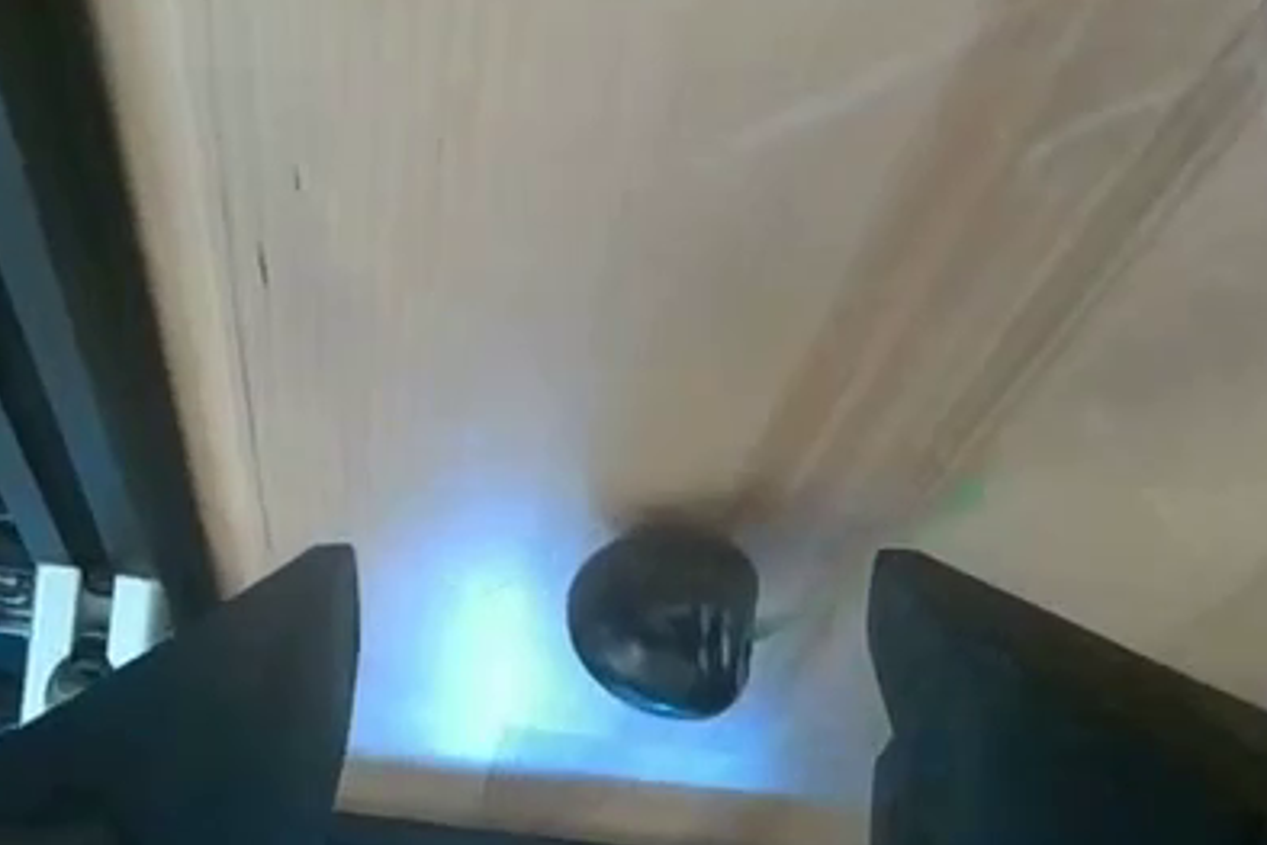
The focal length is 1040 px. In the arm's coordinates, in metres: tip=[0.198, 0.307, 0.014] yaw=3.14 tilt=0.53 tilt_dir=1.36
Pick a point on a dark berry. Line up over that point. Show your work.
Dark berry: pixel (664, 621)
Where the gripper would land: (657, 453)
Error right in the image: about 0.003 m
Error up in the image: about -0.014 m
Image right, in the arm's axes = (cos(yaw), sin(yaw)) = (cos(3.14), sin(3.14)) = (-1.000, 0.002)
Image up, in the arm's axes = (-sin(yaw), cos(yaw)) = (-0.002, -1.000)
Move = error right * image right + error up * image up = 0.003 * (-1.000, 0.002) + (-0.014) * (-0.002, -1.000) = (-0.003, 0.014) m
New position = tip + move = (0.198, 0.307) + (-0.003, 0.014) = (0.195, 0.321) m
Distance to move = sqrt((-0.003)^2 + 0.014^2) = 0.014 m
Lined up to begin with (within 0.02 m)? 0.014 < 0.02, so yes
